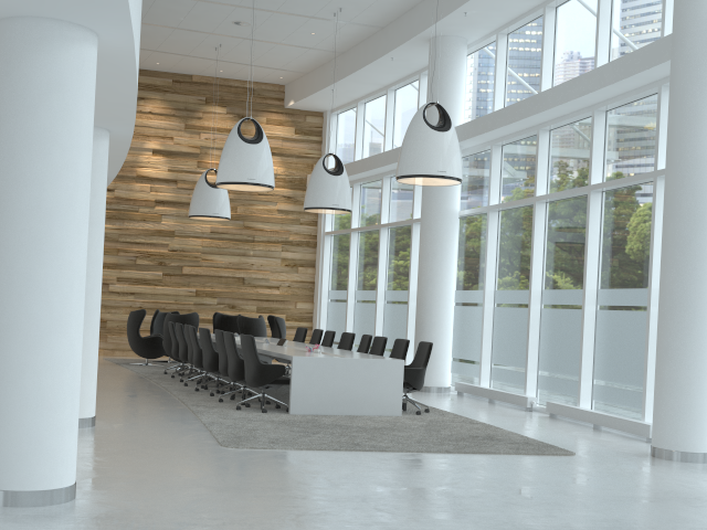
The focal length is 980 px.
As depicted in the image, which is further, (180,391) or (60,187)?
(180,391)

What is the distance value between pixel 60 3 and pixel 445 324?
11.8 metres

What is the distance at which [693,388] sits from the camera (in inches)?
388

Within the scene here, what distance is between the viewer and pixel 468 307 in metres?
17.3

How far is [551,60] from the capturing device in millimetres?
15064

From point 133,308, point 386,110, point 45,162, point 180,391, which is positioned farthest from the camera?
point 133,308

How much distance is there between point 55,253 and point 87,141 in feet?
2.58

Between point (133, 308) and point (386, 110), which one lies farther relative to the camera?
point (133, 308)

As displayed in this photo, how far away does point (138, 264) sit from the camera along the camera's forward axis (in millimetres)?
22657

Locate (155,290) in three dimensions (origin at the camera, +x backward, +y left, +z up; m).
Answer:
(-22.74, 4.64, -0.61)

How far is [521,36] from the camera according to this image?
16.1 metres

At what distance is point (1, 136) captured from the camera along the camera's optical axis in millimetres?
6198

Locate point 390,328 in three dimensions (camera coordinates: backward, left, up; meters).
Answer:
(-20.47, -0.77, -1.33)

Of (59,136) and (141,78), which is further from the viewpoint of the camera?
(141,78)

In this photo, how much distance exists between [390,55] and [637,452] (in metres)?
10.4

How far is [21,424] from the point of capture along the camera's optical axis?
607cm

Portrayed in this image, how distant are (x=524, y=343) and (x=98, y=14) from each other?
34.5 feet

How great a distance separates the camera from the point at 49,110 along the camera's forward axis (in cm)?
619

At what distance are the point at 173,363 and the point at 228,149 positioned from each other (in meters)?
7.55

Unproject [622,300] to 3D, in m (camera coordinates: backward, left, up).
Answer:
(-12.74, -3.46, -0.47)

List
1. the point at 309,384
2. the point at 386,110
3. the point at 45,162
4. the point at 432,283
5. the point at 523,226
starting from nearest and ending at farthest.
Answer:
the point at 45,162 → the point at 309,384 → the point at 523,226 → the point at 432,283 → the point at 386,110

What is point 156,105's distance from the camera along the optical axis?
2290cm

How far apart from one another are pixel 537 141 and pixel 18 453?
10.6 metres
